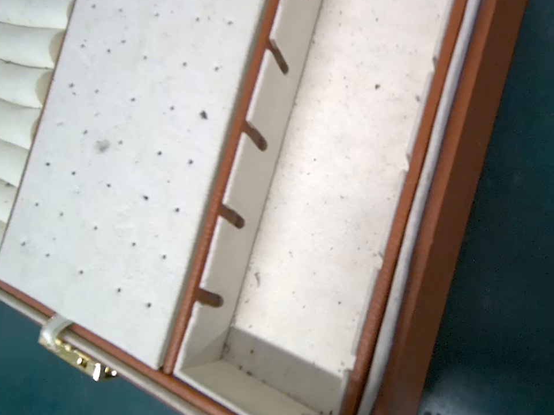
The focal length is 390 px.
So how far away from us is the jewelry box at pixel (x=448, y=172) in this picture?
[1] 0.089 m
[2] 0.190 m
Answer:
1
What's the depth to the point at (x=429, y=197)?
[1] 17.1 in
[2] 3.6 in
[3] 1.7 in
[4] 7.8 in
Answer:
2
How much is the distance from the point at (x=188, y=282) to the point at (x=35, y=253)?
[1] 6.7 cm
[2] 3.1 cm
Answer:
1
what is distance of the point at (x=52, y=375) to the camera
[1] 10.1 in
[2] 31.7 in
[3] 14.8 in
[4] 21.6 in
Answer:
1
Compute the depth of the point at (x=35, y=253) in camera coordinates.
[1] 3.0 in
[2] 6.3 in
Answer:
2
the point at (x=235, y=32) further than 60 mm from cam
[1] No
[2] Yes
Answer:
2
